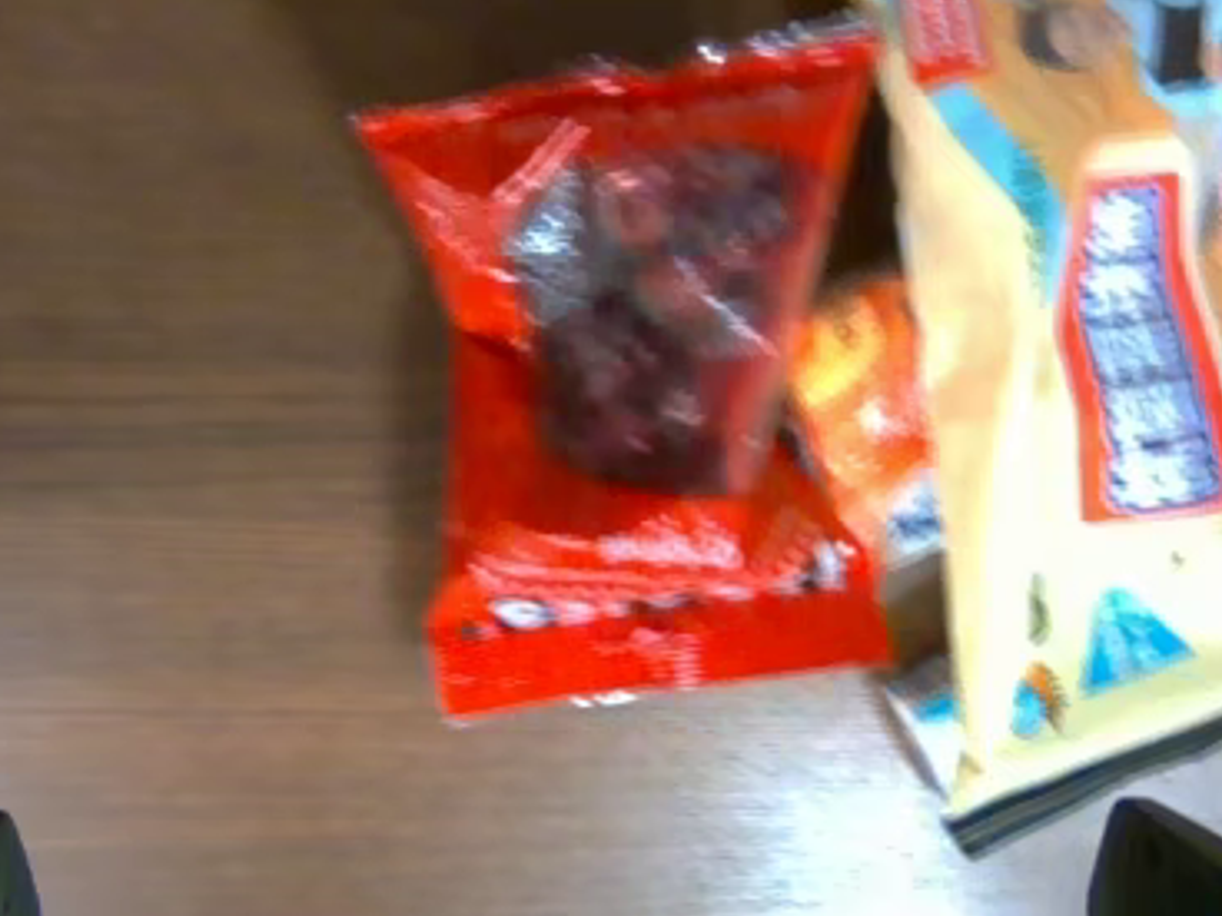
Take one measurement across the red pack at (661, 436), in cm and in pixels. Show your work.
True span ~ 14.8 cm
Endpoints: (613, 68), (694, 684)
Span in pixels = sqrt((694 - 613)**2 + (684 - 68)**2) = 621 px
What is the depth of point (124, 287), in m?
0.256
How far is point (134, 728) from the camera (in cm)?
28.8
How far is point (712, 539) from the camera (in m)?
0.243
